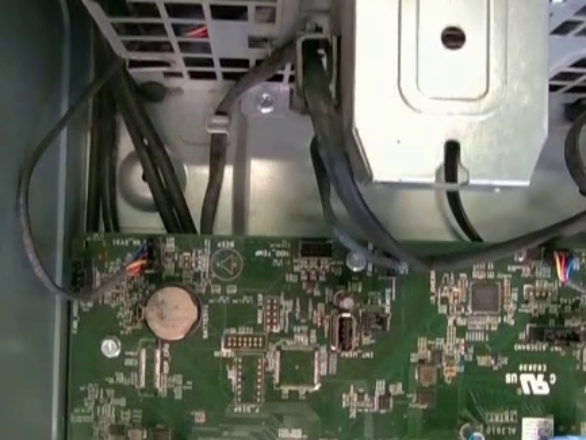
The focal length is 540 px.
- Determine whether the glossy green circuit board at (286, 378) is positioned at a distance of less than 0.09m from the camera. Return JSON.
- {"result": false}
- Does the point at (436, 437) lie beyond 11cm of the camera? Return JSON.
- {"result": true}
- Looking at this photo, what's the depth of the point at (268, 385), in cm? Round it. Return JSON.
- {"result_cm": 20}
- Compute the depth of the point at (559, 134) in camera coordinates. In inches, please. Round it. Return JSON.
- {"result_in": 9}
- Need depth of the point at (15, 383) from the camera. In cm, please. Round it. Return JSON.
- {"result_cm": 16}
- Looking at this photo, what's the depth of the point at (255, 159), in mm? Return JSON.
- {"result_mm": 227}
